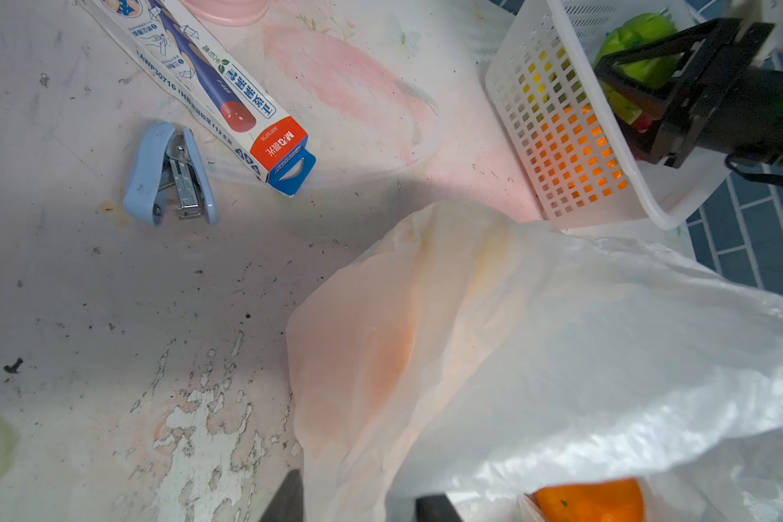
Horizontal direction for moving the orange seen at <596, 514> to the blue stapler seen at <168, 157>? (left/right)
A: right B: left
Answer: B
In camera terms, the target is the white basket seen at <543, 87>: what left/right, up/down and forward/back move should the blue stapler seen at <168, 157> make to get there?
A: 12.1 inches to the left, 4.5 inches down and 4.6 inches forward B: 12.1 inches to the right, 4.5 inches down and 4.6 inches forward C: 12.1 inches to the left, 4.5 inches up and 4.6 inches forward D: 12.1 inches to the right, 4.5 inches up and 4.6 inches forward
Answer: D
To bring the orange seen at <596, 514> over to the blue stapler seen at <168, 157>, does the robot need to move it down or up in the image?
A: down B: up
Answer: B
